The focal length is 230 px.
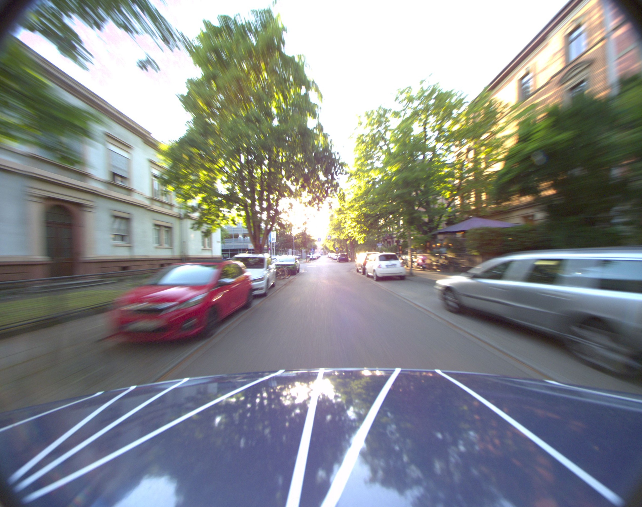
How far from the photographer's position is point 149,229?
15606mm

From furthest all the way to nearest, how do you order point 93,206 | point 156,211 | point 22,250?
1. point 156,211
2. point 93,206
3. point 22,250

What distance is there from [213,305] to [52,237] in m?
11.5

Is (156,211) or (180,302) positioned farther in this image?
(156,211)

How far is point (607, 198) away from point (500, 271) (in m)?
5.63

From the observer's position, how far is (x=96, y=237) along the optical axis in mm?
11673

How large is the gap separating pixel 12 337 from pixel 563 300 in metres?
9.36

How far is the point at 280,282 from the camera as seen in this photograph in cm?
1368

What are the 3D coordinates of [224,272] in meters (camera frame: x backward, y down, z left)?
(-5.40, 0.40, 2.34)

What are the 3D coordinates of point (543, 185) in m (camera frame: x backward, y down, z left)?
(-6.91, -2.16, -6.77)

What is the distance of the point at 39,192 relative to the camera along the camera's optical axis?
9.25 meters

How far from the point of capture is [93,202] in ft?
37.8

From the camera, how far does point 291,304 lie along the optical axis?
764 centimetres

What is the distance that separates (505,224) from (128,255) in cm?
2427

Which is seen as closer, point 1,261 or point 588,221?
point 588,221

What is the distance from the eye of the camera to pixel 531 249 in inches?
436

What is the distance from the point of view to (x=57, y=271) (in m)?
10.2

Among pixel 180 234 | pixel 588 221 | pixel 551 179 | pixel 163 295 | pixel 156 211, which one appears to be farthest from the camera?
pixel 180 234

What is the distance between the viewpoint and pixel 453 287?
5219mm

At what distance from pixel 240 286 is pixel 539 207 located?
10976mm

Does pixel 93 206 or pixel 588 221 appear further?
pixel 93 206

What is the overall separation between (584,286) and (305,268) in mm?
24011

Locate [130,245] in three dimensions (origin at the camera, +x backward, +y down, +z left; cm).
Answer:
(-1374, -64, 1170)
